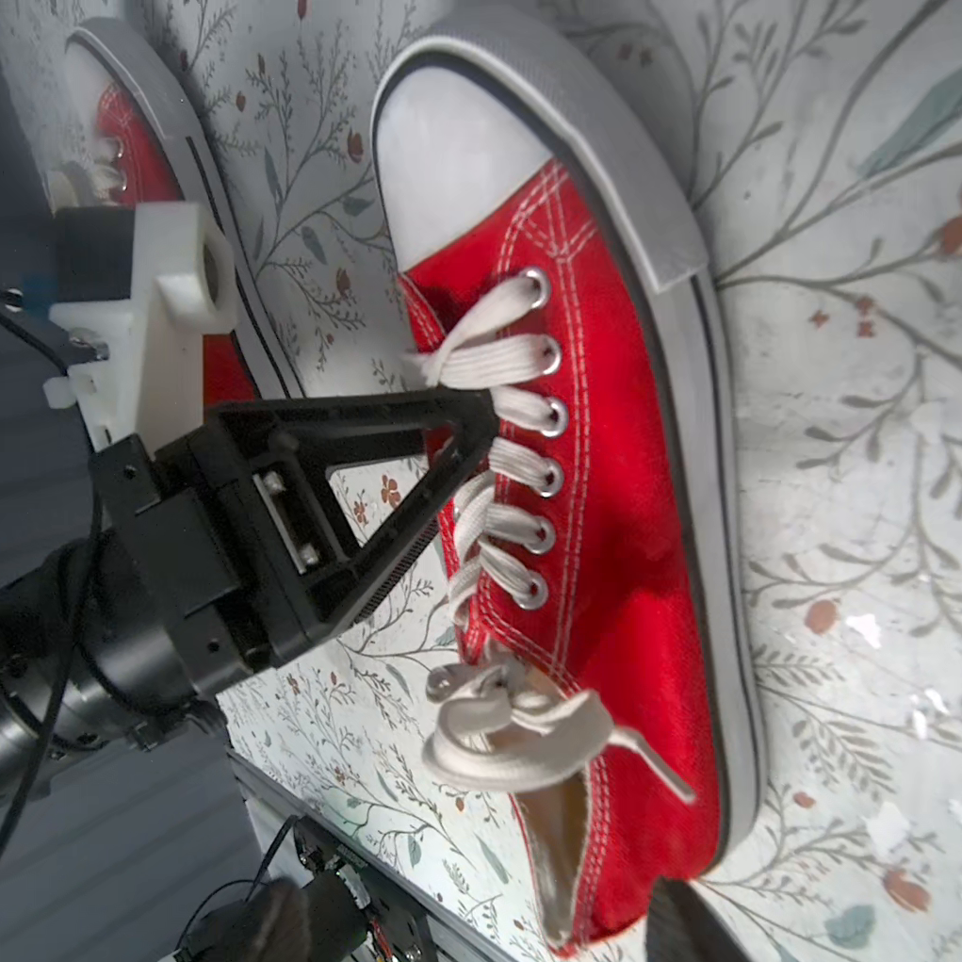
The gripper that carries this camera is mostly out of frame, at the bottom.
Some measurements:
### The red shoe at (x=595, y=700): nearer than 3 cm to the end effector's fingertips?
No.

